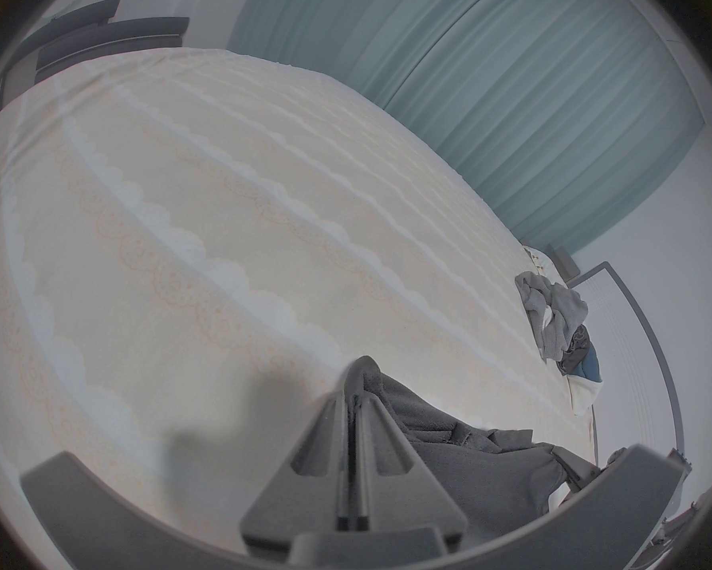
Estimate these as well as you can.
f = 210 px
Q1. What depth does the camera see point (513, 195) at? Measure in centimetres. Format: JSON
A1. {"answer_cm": 111.1}

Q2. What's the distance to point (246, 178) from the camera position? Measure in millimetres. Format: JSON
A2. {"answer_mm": 129}

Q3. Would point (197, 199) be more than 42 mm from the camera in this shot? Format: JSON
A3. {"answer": true}

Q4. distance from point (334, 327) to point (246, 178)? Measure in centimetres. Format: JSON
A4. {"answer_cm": 12.2}

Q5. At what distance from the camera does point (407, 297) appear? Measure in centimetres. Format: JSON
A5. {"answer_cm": 15.6}

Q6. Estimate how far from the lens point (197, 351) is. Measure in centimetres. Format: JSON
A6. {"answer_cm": 6.8}

